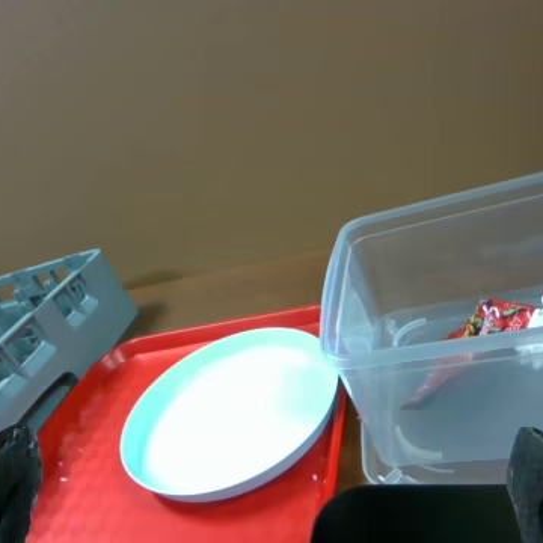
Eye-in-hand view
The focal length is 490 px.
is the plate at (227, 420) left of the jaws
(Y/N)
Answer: Y
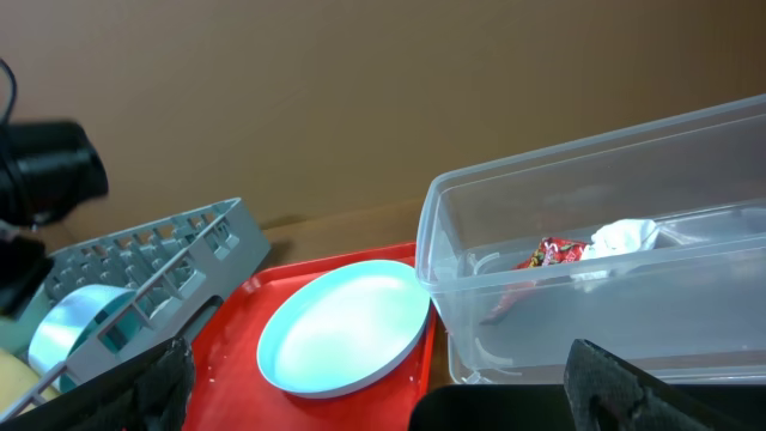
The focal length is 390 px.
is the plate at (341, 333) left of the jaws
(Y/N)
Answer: Y
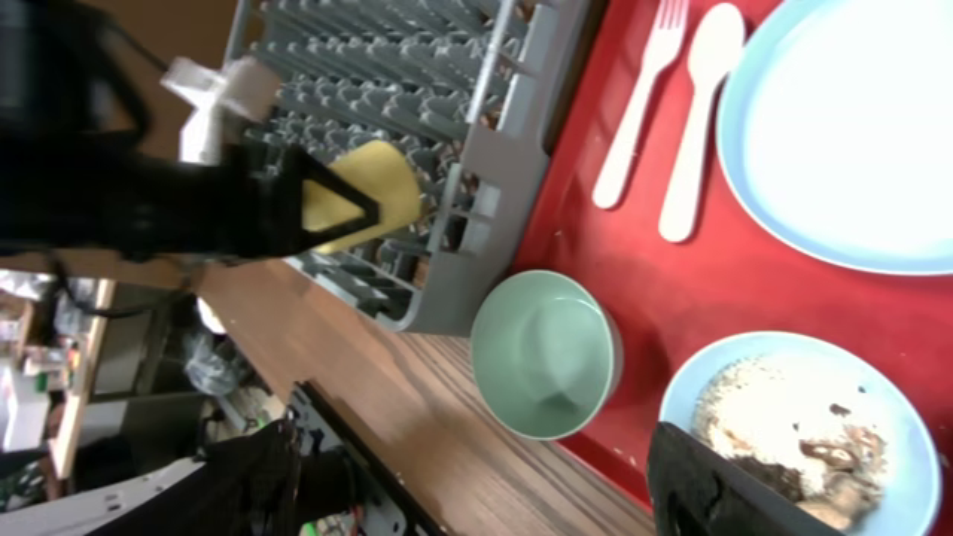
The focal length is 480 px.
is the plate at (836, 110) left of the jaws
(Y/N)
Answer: N
